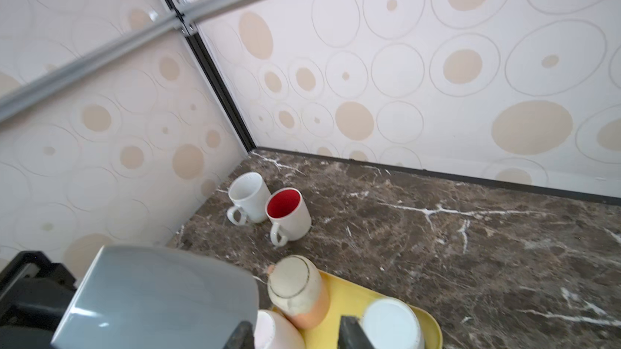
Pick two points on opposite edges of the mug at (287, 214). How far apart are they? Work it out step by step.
Real size ~ 8.0 cm
Edges: (271, 221), (306, 208)
Size in the image = sqrt((306 - 271)**2 + (221 - 208)**2) = 37 px
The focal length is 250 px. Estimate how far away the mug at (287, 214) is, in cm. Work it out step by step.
Depth = focal length * real size / size in the image = 250 * 8.0 / 37 = 54.1 cm
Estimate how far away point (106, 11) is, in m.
0.567
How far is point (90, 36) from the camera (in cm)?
55.4
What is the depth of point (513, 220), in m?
0.438
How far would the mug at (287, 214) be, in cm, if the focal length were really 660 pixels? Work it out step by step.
Depth = focal length * real size / size in the image = 660 * 8.0 / 37 = 142.7 cm
